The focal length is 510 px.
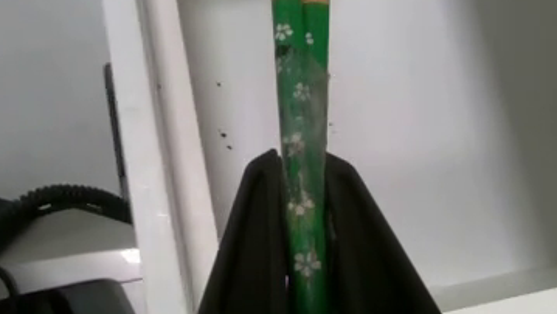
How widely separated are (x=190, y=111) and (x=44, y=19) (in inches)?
25.28

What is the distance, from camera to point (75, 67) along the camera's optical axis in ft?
2.546

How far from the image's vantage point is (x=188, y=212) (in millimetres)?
252

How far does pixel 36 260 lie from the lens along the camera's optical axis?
478 millimetres

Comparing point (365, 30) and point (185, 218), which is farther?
point (365, 30)

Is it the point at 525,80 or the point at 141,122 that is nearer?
the point at 141,122

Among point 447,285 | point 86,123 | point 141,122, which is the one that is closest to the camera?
point 141,122

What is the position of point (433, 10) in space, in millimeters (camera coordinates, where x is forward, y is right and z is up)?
(440, 131, 123)

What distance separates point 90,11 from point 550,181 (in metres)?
0.693

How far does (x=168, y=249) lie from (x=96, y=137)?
1.896 ft

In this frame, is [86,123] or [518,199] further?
[86,123]

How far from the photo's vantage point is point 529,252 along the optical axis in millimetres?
393

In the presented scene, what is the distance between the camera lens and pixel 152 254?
0.714 ft

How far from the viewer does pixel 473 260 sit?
39.1 centimetres

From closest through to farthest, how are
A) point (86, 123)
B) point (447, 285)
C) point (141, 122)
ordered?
1. point (141, 122)
2. point (447, 285)
3. point (86, 123)

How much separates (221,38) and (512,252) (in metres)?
0.289

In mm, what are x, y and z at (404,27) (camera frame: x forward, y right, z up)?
(436, 105, 108)

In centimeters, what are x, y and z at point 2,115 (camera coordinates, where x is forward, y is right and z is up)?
(75.5, -41.7, 6.1)

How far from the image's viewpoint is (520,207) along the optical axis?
40.1 centimetres

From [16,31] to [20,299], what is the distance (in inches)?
19.01

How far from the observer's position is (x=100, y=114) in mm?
763

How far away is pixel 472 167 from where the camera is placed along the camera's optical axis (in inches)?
16.10

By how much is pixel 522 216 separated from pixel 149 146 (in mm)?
305
